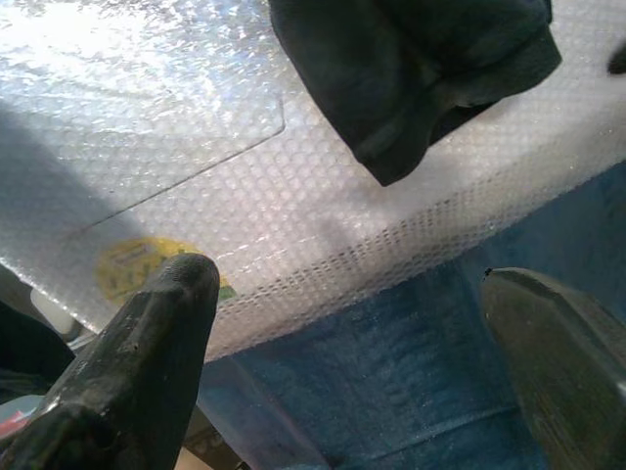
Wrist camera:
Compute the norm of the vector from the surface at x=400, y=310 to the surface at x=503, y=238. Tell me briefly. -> About 10.9 cm apart.
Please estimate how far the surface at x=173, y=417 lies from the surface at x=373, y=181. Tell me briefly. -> Just about 22.0 cm.
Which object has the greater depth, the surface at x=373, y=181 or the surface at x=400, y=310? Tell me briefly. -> Looks like the surface at x=400, y=310.
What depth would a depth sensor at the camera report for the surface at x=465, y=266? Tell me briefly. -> Estimated at 35.0 cm.
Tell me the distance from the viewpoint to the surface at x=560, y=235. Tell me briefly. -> Estimated at 35.1 cm.
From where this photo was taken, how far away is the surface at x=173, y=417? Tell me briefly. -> It's roughly 7.3 cm from the lens.
